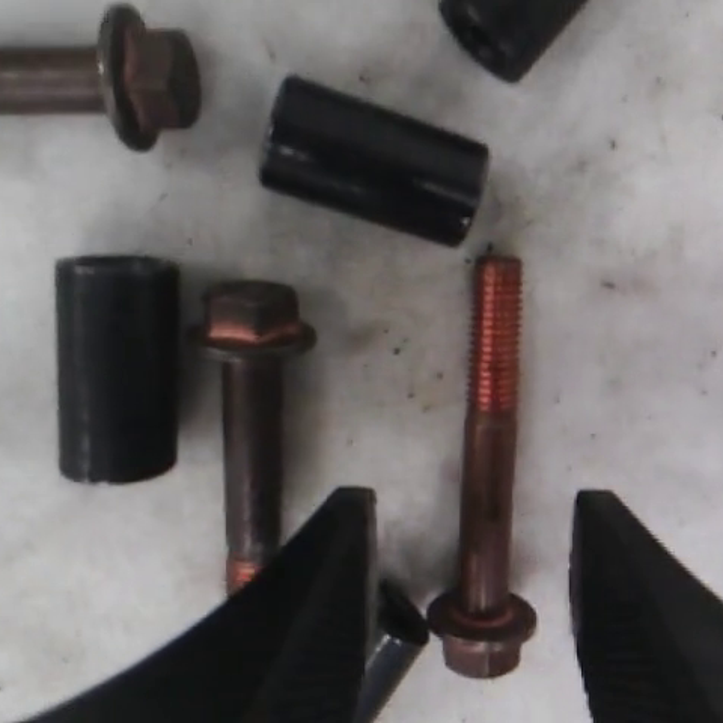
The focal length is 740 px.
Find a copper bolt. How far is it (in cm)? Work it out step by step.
Position in the image: (491, 481)
Edges: (482, 256), (482, 678)
Size in pixels = 678 - 256 = 422 px
Real size ≈ 7.6 cm
Distance from the camera = focal length × real size / size in pixels = 740 × 7.6 / 422 = 13.3 cm
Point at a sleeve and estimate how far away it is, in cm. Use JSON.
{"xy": [116, 369], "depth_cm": 11.4}
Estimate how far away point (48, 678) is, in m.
0.140
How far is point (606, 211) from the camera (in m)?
0.136
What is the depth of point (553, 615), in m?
0.152
